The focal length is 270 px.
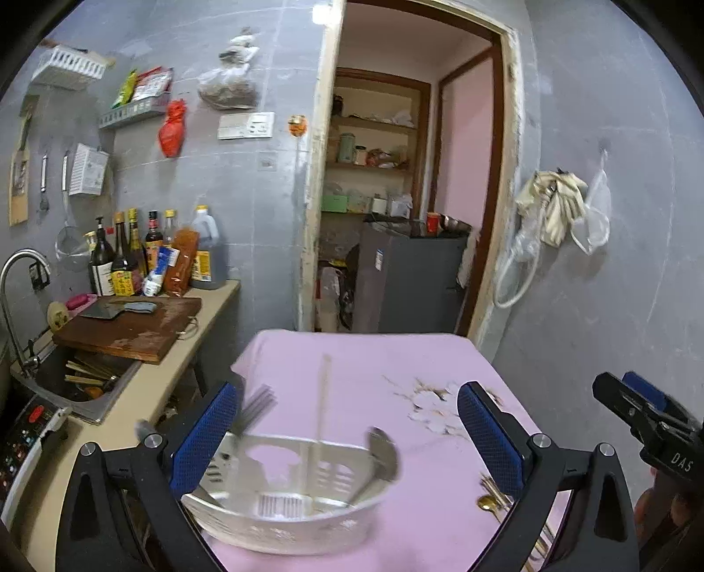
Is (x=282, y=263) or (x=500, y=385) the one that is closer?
(x=500, y=385)

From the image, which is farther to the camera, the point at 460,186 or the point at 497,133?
the point at 460,186

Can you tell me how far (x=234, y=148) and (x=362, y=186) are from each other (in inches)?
60.20

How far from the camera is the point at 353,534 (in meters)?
0.19

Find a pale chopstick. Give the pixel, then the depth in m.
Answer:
[324,396], 0.421 m

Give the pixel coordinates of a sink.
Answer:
[83,378]

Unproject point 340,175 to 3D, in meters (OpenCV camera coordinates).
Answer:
(-0.060, -1.041, 1.980)

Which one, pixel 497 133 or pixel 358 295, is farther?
pixel 358 295

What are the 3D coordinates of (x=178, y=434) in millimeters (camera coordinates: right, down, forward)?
(-53, 40, 66)

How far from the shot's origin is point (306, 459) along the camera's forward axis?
8.04 inches

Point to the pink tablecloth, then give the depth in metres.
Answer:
(364, 361), 0.519 metres

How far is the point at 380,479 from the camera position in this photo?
0.17 m

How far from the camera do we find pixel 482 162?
47.04 inches

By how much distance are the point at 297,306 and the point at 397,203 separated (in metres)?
1.42

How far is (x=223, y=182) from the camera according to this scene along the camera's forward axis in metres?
0.71

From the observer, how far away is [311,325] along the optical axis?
0.98 m

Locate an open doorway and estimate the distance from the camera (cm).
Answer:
(409,198), 196.0 cm

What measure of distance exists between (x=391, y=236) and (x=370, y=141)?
1.21 meters

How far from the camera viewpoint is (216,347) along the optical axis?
3.047 ft

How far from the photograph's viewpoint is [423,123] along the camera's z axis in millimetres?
1708

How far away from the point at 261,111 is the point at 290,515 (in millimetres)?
934

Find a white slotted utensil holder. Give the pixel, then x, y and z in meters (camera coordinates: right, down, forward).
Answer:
(286,505), at (-0.065, 0.211, 0.226)

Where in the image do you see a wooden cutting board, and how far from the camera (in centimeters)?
(132, 330), 44.6 centimeters
